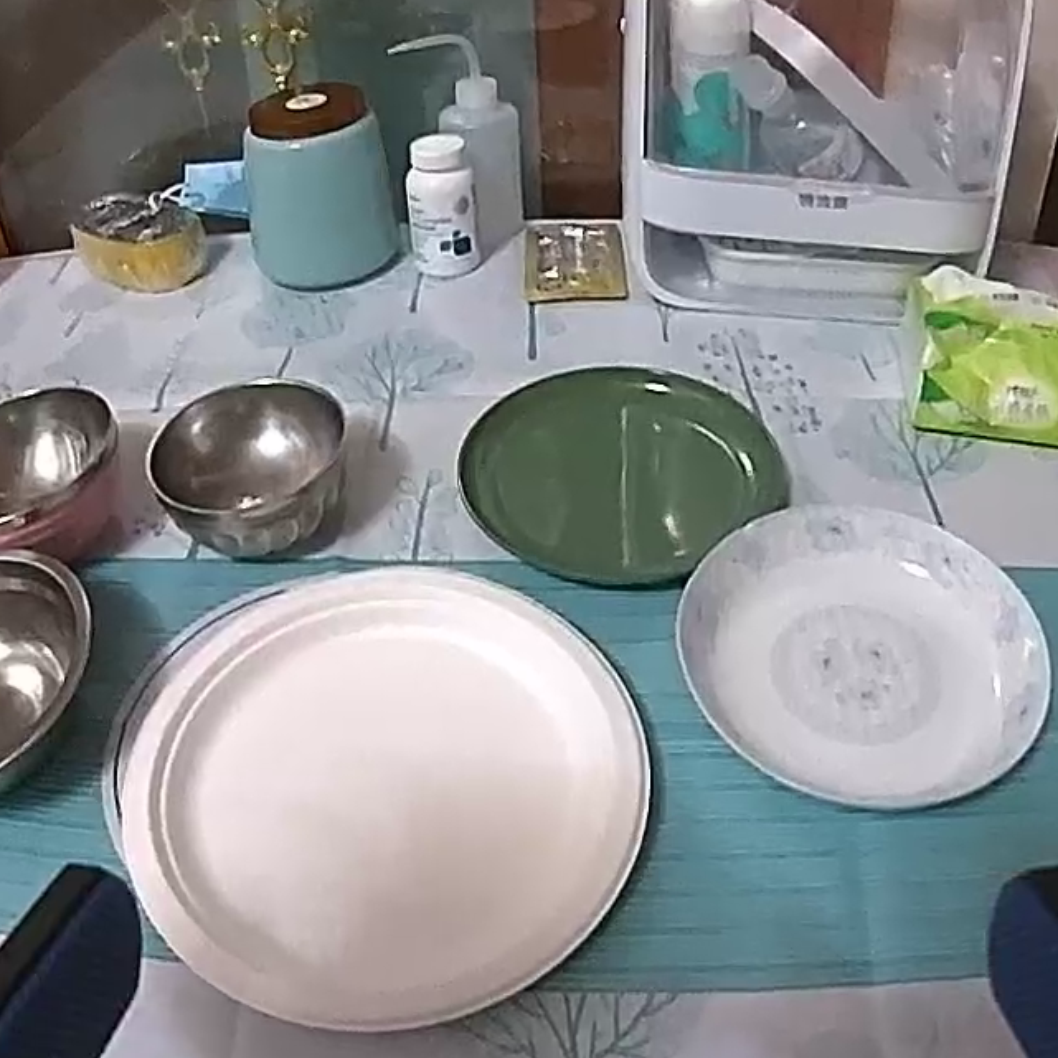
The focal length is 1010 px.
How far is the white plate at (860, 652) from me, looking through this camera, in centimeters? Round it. 47 cm, roughly.
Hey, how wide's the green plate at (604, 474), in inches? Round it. Around 7 in, I'd say.
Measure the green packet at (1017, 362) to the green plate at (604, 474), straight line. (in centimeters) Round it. About 26 cm, straight-line.
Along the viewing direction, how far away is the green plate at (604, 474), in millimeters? Somewhere near 565 mm.
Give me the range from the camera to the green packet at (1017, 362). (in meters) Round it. The depth is 0.56 m.
